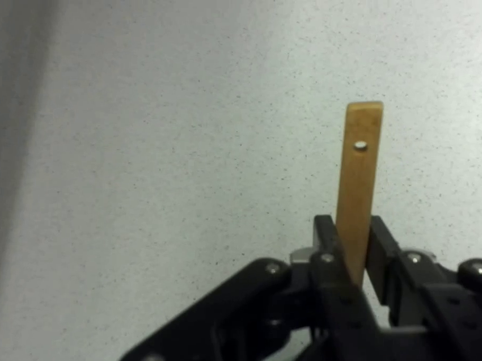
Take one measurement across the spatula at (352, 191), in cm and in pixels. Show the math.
Actual size ≈ 1.3 cm
Edge pixels: (338, 190), (373, 194)
Size in the image = √((373 − 338)² + (194 − 190)²) = 35 px
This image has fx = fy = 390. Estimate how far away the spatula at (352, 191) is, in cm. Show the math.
Depth = focal length × actual size ÷ size in the image = 390 × 1.3 ÷ 35 = 14.5 cm
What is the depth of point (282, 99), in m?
0.402
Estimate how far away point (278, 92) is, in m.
0.405
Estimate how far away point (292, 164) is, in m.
0.384
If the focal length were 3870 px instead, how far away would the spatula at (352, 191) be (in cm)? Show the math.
Depth = focal length × actual size ÷ size in the image = 3870 × 1.3 ÷ 35 = 143.7 cm
